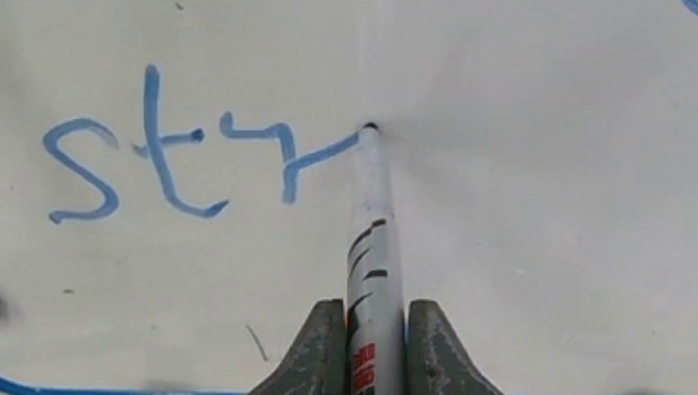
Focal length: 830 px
Query: Which is more close to camera, pixel <428, 355> or pixel <505, 129>?
Result: pixel <428, 355>
Query: Pixel <50, 236> is how far from the camera? Roughly is fine.
Result: 212mm
Query: how much further back is pixel <290, 326> compared to pixel <394, 46>
Roughly is fine.
Result: 66mm
Query: Could you estimate how far pixel <344, 186> is from the camera? Roughly is fine.
Result: 199mm
